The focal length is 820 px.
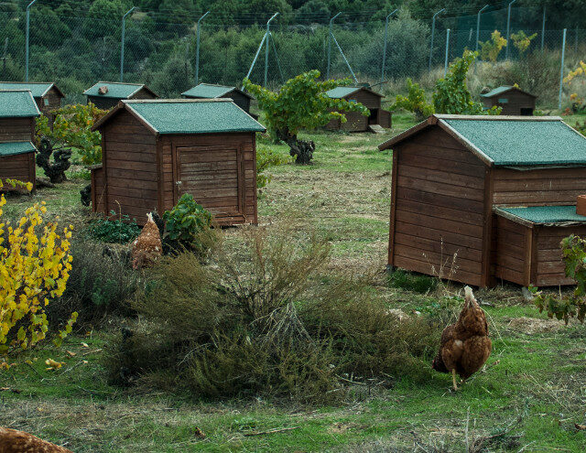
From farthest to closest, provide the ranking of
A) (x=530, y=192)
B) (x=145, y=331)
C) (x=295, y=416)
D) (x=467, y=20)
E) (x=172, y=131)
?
(x=467, y=20) > (x=172, y=131) > (x=530, y=192) > (x=145, y=331) > (x=295, y=416)

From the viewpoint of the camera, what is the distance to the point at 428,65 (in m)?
43.2

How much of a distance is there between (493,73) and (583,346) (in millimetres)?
30930

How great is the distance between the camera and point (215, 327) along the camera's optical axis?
6570mm

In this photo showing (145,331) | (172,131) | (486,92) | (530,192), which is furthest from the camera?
(486,92)

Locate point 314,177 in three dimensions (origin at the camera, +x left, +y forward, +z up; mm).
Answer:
(-522, 19859, 1177)

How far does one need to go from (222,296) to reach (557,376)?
2.76m

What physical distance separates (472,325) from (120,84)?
83.5ft

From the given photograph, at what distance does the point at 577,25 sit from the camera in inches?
1588

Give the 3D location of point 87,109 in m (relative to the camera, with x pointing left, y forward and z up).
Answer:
(5.37, 21.39, 3.06)

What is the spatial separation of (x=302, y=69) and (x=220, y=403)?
35544 mm

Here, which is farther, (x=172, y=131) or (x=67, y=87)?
(x=67, y=87)

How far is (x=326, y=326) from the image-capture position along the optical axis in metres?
6.76

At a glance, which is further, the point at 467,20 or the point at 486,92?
the point at 467,20

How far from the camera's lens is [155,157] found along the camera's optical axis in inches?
523

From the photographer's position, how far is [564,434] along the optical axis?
5.28 meters

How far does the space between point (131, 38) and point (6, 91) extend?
82.5 ft

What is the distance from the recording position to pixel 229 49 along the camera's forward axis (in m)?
40.4

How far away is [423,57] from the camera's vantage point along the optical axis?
42.6 meters

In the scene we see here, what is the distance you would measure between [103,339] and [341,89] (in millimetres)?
22548

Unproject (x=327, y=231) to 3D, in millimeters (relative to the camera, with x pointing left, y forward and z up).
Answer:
(-562, 13414, -90)

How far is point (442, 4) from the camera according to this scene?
165 feet
